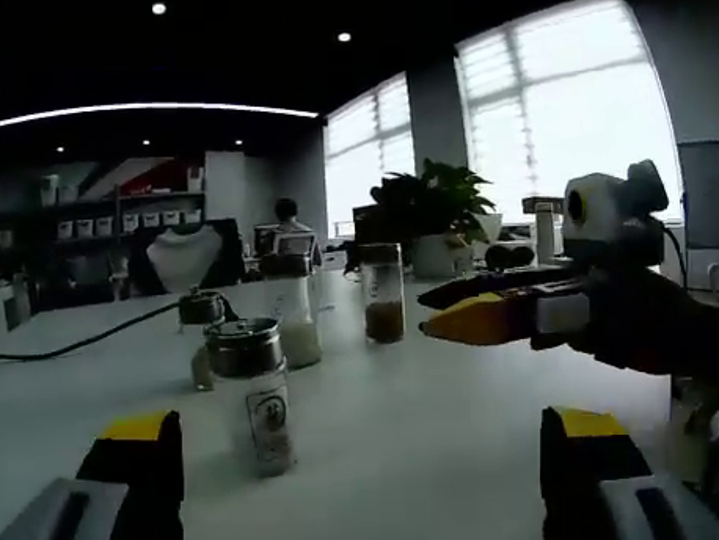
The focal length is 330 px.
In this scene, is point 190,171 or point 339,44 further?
point 190,171

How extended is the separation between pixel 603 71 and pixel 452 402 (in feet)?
8.390

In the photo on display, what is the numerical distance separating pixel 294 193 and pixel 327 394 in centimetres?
512.3

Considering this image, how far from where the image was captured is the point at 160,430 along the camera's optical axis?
7.8 centimetres

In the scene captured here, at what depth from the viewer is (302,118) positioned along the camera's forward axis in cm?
465.4

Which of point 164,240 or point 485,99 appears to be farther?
point 485,99

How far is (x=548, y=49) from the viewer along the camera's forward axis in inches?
71.22

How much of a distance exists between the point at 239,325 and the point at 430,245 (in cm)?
82.0

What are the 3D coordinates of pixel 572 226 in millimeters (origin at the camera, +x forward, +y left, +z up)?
(199, -152, 31)

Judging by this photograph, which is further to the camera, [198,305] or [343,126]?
[343,126]

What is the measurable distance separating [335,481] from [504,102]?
2.812m

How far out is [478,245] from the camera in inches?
46.93

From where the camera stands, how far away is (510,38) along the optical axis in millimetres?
2032

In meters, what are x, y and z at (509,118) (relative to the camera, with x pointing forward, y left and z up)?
(2.238, -1.190, 1.208)

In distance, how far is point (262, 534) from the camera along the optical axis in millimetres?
113

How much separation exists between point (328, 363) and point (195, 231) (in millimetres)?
1035

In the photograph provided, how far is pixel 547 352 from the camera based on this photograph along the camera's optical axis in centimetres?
30.7

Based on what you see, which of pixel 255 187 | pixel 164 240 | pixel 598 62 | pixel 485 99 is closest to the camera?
pixel 164 240

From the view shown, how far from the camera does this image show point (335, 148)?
419.8cm

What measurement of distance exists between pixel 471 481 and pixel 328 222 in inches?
172.40

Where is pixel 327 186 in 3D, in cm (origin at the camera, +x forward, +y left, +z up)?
(442.2, 44.3, 115.2)

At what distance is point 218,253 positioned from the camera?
1146 mm

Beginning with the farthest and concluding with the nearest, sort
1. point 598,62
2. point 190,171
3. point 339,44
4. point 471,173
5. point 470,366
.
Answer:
1. point 190,171
2. point 339,44
3. point 598,62
4. point 471,173
5. point 470,366
